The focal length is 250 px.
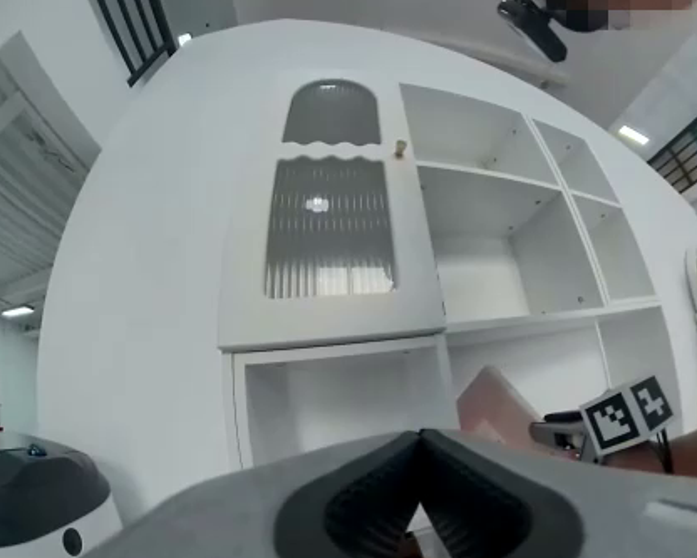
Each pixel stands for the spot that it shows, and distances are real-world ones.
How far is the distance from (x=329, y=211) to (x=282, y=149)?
160 millimetres

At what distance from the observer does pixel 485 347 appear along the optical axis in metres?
0.576

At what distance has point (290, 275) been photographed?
13.64 inches

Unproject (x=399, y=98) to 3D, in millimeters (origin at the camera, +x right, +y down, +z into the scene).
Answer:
(92, -413, 513)

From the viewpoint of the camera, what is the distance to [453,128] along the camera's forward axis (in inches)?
26.16

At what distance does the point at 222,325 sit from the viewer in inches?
12.49

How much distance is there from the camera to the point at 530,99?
104.9 centimetres

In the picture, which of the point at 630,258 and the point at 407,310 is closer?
the point at 407,310

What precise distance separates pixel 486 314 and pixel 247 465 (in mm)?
602

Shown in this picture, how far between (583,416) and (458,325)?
20.4cm

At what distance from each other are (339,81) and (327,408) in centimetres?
73.0

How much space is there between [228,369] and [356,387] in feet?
0.973

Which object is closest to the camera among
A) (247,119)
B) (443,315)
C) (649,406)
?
(649,406)

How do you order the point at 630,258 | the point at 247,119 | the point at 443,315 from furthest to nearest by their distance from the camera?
the point at 247,119, the point at 630,258, the point at 443,315

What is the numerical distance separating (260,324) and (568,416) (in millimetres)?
465

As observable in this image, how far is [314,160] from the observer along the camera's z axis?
16.79 inches

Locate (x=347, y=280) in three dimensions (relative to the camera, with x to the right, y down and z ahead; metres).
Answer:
(-0.001, 0.002, 0.343)

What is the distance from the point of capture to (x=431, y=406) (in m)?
0.344

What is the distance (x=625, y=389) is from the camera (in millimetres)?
138

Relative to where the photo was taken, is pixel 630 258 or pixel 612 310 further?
pixel 630 258

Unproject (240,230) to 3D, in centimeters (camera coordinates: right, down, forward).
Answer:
(-15.6, -7.0, 37.1)

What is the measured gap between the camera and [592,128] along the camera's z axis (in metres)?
1.030

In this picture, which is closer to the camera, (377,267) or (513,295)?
(377,267)
